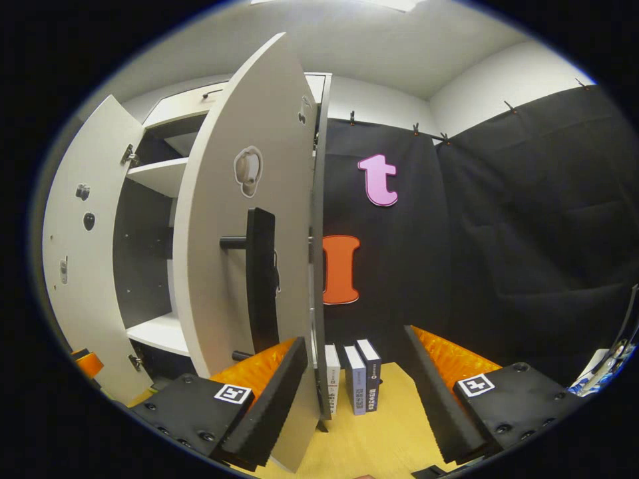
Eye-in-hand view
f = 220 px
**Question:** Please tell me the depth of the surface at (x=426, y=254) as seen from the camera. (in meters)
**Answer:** Close to 0.975 m.

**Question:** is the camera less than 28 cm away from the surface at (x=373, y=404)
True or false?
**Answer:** False.

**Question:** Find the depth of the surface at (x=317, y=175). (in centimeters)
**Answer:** Looks like 37.3 cm.

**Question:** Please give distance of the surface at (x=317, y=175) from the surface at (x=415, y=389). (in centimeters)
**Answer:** ~95.8 cm

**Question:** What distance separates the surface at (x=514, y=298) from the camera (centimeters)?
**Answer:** Maybe 59.0 cm.

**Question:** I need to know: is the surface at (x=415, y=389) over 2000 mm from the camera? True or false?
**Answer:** False.

